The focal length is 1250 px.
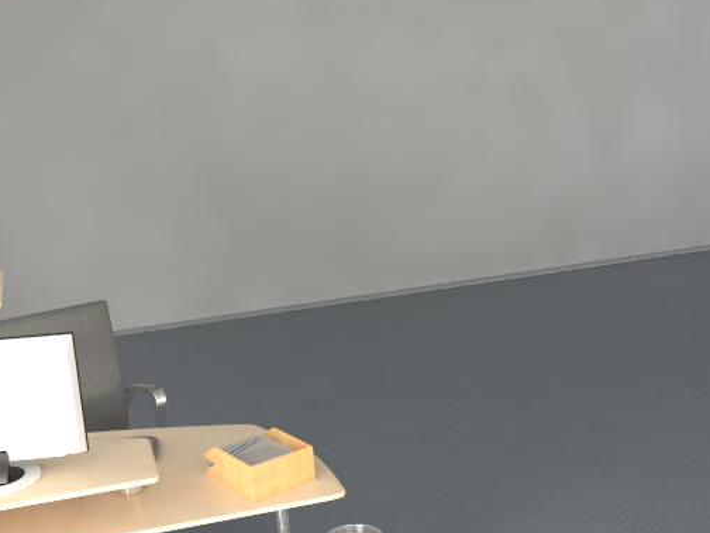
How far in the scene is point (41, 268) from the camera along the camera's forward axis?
8.03m

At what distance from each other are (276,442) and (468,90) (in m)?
4.83

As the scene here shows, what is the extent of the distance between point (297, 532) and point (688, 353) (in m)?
2.83

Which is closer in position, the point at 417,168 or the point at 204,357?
the point at 204,357

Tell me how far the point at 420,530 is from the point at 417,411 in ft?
4.48

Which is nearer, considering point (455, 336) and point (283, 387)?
point (283, 387)

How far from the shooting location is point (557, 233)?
8.88 metres

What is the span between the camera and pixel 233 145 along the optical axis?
26.8ft

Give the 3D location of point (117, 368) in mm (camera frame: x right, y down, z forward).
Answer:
(-945, 407, 5029)

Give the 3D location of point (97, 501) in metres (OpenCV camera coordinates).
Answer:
(-0.80, 0.73, 3.94)

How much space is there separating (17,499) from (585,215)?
599 centimetres

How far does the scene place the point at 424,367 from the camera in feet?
23.4

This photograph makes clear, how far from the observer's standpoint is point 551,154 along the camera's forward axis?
8731 millimetres

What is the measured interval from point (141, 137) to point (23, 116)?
0.73 metres

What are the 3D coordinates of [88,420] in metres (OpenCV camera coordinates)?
(-1.05, 0.61, 4.99)

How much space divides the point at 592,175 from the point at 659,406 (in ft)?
9.57

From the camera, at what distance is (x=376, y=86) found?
27.3ft

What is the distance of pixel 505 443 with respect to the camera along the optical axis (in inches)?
235

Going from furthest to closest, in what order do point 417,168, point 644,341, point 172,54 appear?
point 417,168, point 172,54, point 644,341

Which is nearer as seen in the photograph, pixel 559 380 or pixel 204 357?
pixel 559 380

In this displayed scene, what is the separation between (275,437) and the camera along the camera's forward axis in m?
4.11

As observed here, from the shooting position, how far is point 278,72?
812 centimetres

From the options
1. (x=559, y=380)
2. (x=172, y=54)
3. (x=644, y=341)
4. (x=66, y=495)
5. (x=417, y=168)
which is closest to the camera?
(x=66, y=495)
